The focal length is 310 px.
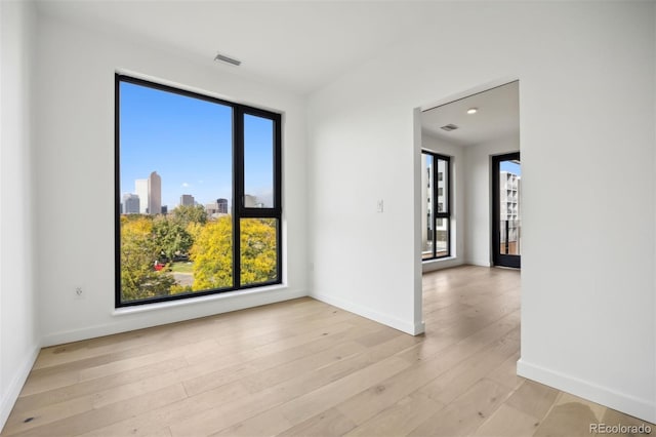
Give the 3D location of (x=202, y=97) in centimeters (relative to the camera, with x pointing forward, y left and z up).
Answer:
(332, 135, 130)

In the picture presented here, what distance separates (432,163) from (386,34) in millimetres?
4006

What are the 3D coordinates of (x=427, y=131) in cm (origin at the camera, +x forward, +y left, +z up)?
(571, -185, 161)

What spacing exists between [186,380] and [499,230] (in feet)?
20.5

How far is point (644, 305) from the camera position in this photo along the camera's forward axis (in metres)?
1.55

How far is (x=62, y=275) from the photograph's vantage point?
2.49 metres

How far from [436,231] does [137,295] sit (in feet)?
17.4

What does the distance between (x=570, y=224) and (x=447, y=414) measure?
4.19 ft

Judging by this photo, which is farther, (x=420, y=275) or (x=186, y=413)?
(x=420, y=275)

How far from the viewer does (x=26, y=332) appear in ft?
6.64

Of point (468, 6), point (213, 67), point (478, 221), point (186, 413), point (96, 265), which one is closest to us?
point (186, 413)

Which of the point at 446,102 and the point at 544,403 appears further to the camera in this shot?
the point at 446,102

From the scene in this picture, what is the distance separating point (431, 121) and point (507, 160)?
231 centimetres

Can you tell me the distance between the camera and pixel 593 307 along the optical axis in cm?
171

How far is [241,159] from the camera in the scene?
356 centimetres

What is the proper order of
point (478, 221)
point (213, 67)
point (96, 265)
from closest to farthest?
1. point (96, 265)
2. point (213, 67)
3. point (478, 221)

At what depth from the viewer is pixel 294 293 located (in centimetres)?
388

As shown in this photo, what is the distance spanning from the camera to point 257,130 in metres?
3.76

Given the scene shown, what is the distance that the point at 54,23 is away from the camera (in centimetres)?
245

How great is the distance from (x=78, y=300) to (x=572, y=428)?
135 inches

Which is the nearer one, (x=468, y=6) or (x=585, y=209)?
(x=585, y=209)

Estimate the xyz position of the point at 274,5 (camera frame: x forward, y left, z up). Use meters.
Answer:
(2.31, 0.40, 1.60)

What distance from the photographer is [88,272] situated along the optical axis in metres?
2.60
